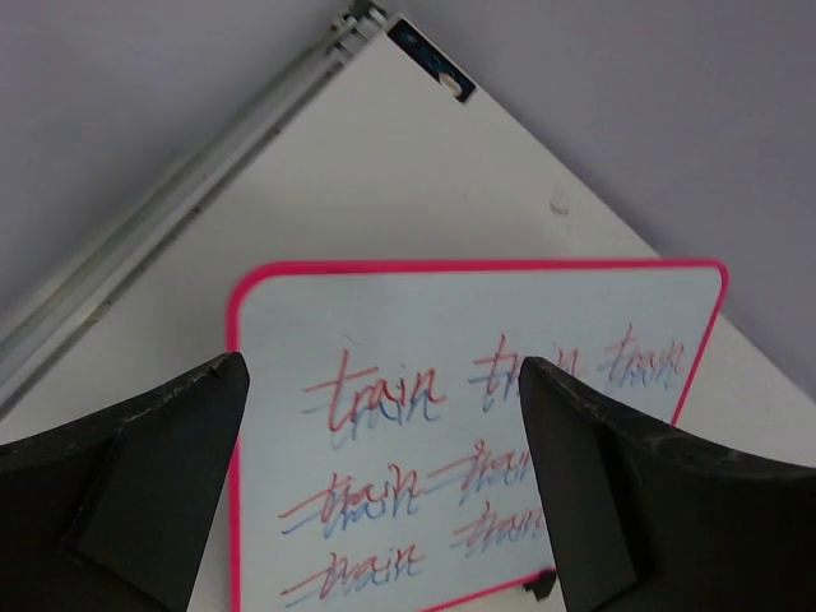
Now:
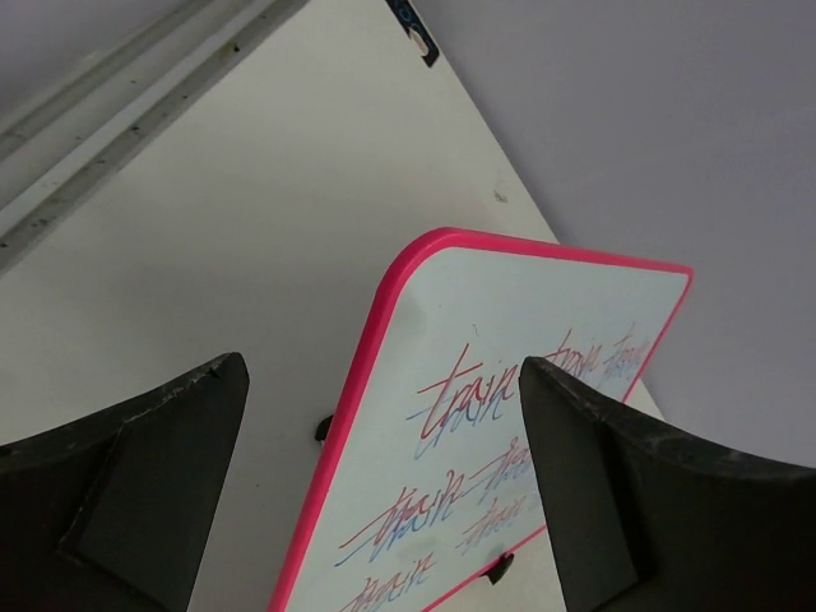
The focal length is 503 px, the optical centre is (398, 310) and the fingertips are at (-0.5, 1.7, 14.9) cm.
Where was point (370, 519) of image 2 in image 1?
[305, 497]
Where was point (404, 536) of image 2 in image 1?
[360, 520]
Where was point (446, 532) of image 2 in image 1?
[424, 527]
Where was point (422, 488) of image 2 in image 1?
[360, 478]
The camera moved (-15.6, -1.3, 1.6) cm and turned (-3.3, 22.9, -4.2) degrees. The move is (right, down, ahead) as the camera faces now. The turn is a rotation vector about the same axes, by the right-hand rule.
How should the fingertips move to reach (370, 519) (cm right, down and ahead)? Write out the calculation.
Match in image 1: (305, 497)
Lens distortion: small
Corrected for the turn = (305, 497) rotated by (3.3, -22.9, 4.2) degrees = (56, 478)
Parallax in x = 56 - 370 = -314 px
Pixels from centre = 56 - 398 = -342 px
Depth = (focal length * move right - pixels from centre * move ahead) / parallax = (503 * (-15.6) - (-342) * 1.6) / (-314) = (-7846.8 - (-547.2)) / (-314) = -7299.6 / (-314) = 23.2 cm
Right of the camera = (x - centre x) * depth / focal length = (370 - 398) * 23.2 / 503 = -1.3 cm
Down from the camera = (y - centre y) * depth / focal length = (519 - 310) * 23.2 / 503 = 9.6 cm
From the fingertips = (right, down, depth) - fingertips = (-1.3, 9.6, 23.2) - (-0.5, 1.7, 14.9) = (-0.8, 7.9, 8.3) cm
Between the fingers? no
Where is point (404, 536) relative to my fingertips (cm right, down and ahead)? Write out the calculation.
Match in image 1: (360, 520)
Lens distortion: small
Corrected for the turn = (360, 520) rotated by (3.3, -22.9, 4.2) degrees = (126, 499)
Parallax in x = 126 - 404 = -278 px
Pixels from centre = 126 - 398 = -272 px
Depth = (focal length * move right - pixels from centre * move ahead) / parallax = (503 * (-15.6) - (-272) * 1.6) / (-278) = (-7846.8 - (-435.2)) / (-278) = -7411.6 / (-278) = 26.7 cm
Right of the camera = (x - centre x) * depth / focal length = (404 - 398) * 26.7 / 503 = 0.3 cm
Down from the camera = (y - centre y) * depth / focal length = (536 - 310) * 26.7 / 503 = 12.0 cm
From the fingertips = (right, down, depth) - fingertips = (0.3, 12.0, 26.7) - (-0.5, 1.7, 14.9) = (0.8, 10.3, 11.8) cm
Between the fingers? no
